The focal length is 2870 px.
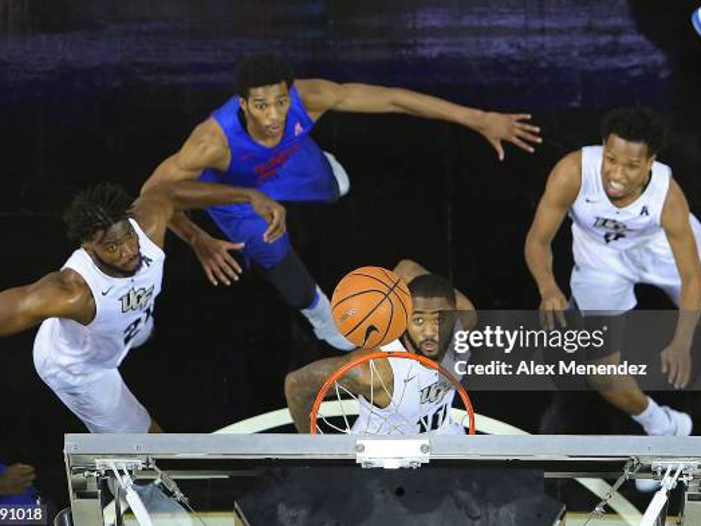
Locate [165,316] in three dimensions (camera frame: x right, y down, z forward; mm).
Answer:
(-919, 263, 14286)

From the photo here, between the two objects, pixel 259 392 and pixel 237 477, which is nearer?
pixel 237 477

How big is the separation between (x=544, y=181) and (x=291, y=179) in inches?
49.9

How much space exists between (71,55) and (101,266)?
136 centimetres

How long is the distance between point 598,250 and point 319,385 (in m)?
1.54

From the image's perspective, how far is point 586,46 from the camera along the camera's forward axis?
47.7ft

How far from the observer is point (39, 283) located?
13984 mm

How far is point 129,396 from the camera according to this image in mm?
14108

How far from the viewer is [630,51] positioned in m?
14.6

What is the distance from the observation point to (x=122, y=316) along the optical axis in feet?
45.6

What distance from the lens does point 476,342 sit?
14.1 meters

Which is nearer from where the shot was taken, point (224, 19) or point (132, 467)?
point (132, 467)

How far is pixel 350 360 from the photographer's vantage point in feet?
46.0

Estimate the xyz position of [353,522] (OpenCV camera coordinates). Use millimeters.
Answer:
(8, 741, 8212)

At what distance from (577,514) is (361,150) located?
5.20 m

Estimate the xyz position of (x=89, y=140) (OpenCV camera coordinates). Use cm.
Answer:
(-132, -62, 1454)

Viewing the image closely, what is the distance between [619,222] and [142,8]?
8.72ft

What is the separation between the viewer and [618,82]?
14.5 m

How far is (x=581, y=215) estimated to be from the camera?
1424cm

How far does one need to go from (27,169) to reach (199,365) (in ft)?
4.36
